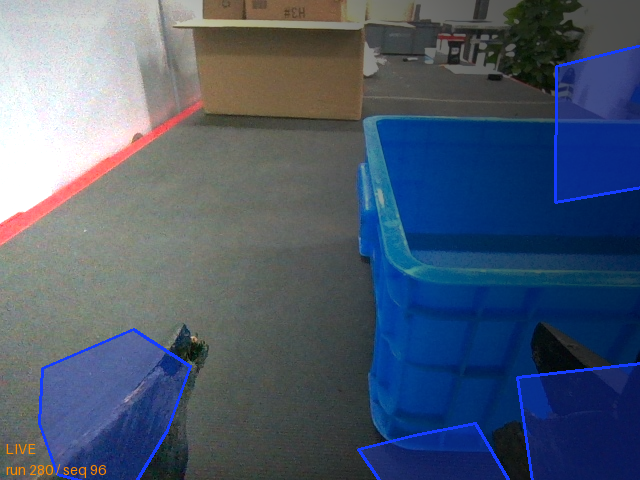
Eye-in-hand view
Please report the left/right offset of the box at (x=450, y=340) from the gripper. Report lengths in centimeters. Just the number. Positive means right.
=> 6.4
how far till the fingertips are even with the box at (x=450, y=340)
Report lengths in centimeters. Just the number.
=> 10.4
